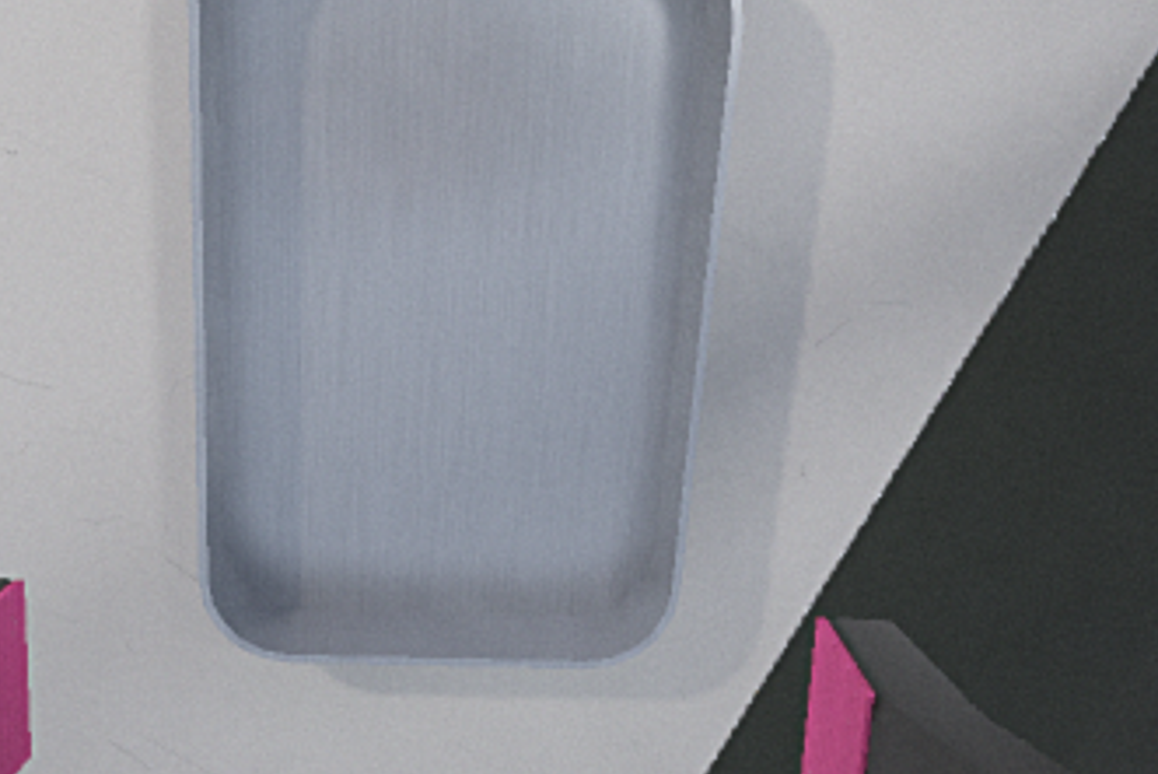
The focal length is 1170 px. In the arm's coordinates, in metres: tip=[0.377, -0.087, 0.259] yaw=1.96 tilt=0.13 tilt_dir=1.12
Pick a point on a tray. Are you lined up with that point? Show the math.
Tray: pixel (453, 274)
Where the gripper would land: (423, 248)
Error right in the image ~ 0.011 m
Error up in the image ~ -0.009 m
Image right, in the arm's axes = (cos(yaw), sin(yaw)) = (cos(1.96), sin(1.96)) = (-0.379, 0.925)
Image up, in the arm's axes = (-sin(yaw), cos(yaw)) = (-0.925, -0.379)
Move = error right * image right + error up * image up = 0.011 * (-0.379, 0.925) + (-0.009) * (-0.925, -0.379) = (0.004, 0.014) m
New position = tip + move = (0.377, -0.087) + (0.004, 0.014) = (0.381, -0.073) m
Length of the move = sqrt(0.004**2 + 0.014**2) = 0.015 m
Lined up (within 0.02 m)? 0.015 < 0.02, so yes
